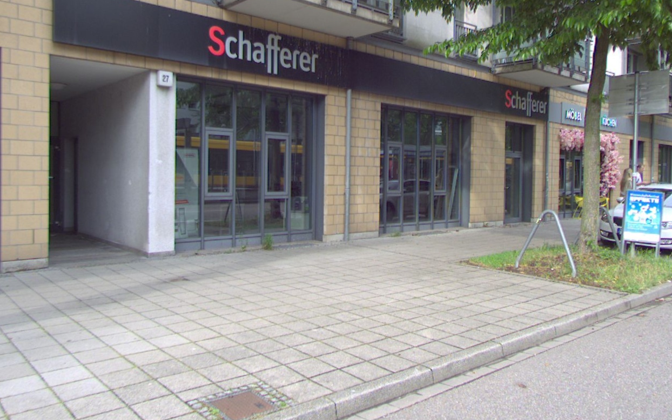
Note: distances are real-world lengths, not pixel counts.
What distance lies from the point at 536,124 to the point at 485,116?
2.87 metres

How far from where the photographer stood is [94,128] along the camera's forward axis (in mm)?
10591

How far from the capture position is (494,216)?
15.4 m

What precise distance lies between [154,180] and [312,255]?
291cm

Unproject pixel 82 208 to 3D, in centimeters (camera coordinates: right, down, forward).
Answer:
(-538, -4, 1124)

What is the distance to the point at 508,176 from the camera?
1852cm

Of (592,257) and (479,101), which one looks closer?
(592,257)

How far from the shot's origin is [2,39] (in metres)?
7.02

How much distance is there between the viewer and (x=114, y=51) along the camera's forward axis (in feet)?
26.4

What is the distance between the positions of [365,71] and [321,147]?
187 cm

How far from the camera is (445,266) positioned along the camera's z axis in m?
8.63

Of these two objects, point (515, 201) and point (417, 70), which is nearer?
point (417, 70)

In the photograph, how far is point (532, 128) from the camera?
55.8 ft

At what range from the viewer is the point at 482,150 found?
1480cm

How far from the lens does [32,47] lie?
728cm

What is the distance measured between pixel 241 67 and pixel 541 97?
10.7 m

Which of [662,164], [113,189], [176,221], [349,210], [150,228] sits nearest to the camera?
[150,228]

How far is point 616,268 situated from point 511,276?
1.71 metres

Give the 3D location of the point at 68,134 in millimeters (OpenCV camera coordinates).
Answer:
(-6047, -1646, 11889)

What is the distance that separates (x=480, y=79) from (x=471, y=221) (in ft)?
12.1

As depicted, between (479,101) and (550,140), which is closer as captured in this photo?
(479,101)

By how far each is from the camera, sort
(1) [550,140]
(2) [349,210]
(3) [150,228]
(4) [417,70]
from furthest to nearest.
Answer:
(1) [550,140], (4) [417,70], (2) [349,210], (3) [150,228]

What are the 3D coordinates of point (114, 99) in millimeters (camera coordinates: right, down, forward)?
(-4107, -1980, 9744)
